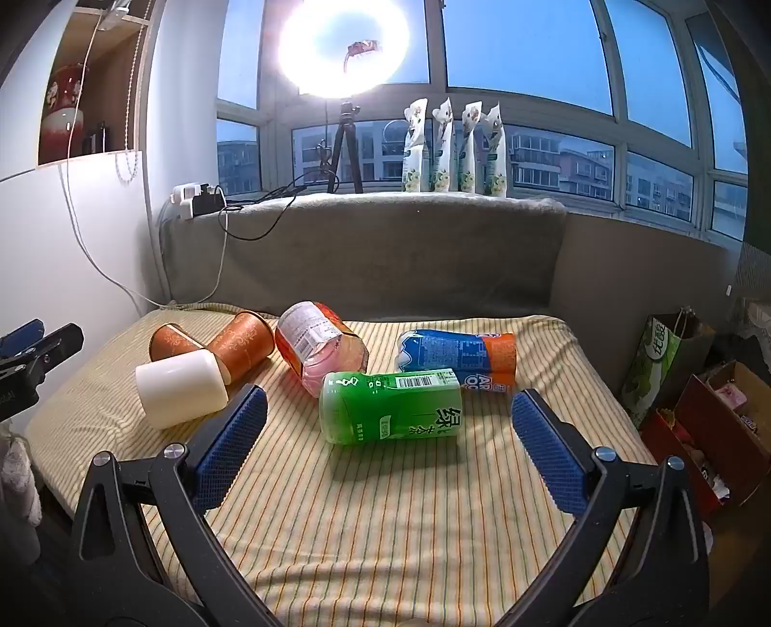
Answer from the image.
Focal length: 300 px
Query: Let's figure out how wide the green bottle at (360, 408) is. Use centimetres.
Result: The green bottle at (360, 408) is roughly 5.6 cm across.
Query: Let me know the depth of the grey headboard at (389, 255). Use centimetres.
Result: From the lens, the grey headboard at (389, 255) is about 49.1 cm away.
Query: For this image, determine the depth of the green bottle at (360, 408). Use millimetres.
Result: Measured from the camera, the green bottle at (360, 408) is 224 mm away.
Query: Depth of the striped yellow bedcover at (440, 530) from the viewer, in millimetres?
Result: The z-distance from the camera to the striped yellow bedcover at (440, 530) is 164 mm.
